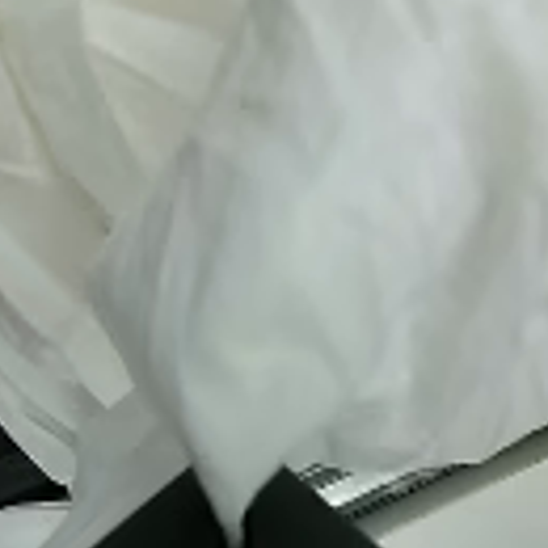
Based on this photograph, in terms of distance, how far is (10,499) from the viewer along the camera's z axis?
0.902 ft

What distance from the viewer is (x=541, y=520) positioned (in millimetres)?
327

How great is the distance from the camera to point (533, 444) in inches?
12.75

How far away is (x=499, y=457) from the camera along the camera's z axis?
32.1 centimetres
